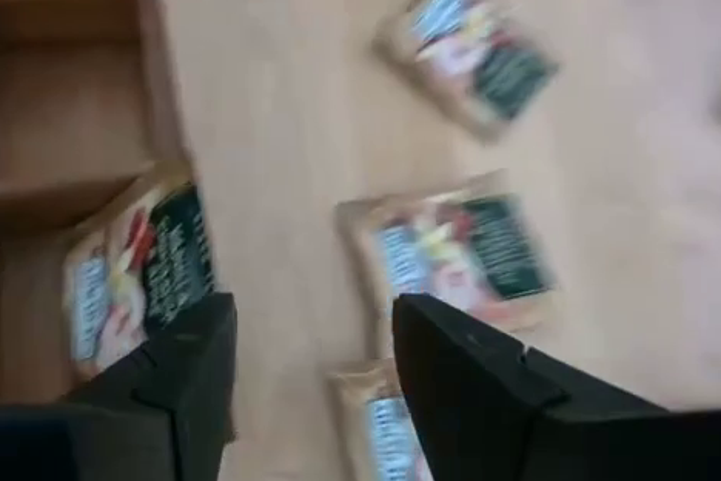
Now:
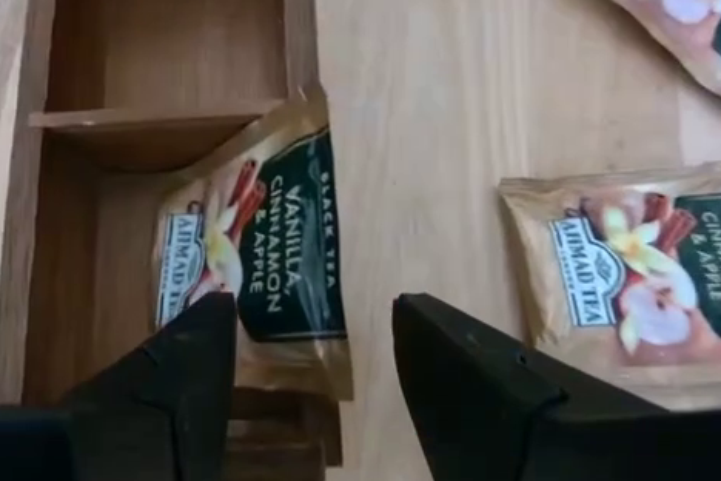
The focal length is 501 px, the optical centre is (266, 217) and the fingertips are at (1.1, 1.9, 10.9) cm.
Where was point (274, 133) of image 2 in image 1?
[157, 185]
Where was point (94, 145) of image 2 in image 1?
out of view
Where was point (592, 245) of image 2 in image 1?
[406, 246]
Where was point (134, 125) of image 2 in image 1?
[33, 192]
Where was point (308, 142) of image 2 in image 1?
[184, 190]
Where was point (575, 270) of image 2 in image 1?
[396, 267]
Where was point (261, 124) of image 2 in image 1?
[144, 180]
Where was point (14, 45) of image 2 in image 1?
out of view
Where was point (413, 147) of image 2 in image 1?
[267, 183]
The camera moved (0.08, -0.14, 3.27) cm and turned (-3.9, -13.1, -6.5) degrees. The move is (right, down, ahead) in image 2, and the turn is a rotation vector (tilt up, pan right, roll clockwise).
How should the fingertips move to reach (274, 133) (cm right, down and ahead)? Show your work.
Match in image 1: (157, 185)
Lens distortion: small
Corrected for the turn = (157, 185) rotated by (3.9, 13.1, 6.5) degrees = (279, 146)
Disparity in y = 146 - 133 = 13 px
Pixels from centre = 146 - 217 = -71 px
Depth = (focal length * move down - pixels from centre * move ahead) / disparity = (501 * (-0.14) - (-71) * 3.27) / 13 = (-70.14 - (-232.17)) / 13 = 162.03 / 13 = 12.5 cm
Right of the camera = (x - centre x) * depth / focal length = (274 - 266) * 12.5 / 501 = 0.2 cm
Down from the camera = (y - centre y) * depth / focal length = (133 - 217) * 12.5 / 501 = -2.1 cm
Offset = (right, down, depth) - fingertips = (0.2, -2.1, 12.5) - (1.1, 1.9, 10.9) = (-0.9, -4.0, 1.6) cm
Between the fingers? no
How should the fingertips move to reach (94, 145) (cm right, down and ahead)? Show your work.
Match in image 1: out of view, so can't triangulate
Depth by eye: about 14.4 cm
Right of the camera = (x - centre x) * depth / focal length = (94 - 266) * 14.4 / 501 = -4.9 cm
Down from the camera = (y - centre y) * depth / focal length = (145 - 217) * 14.4 / 501 = -2.1 cm
Offset = (right, down, depth) - fingertips = (-4.9, -2.1, 14.4) - (1.1, 1.9, 10.9) = (-6.0, -4.0, 3.5) cm
Between the fingers? no
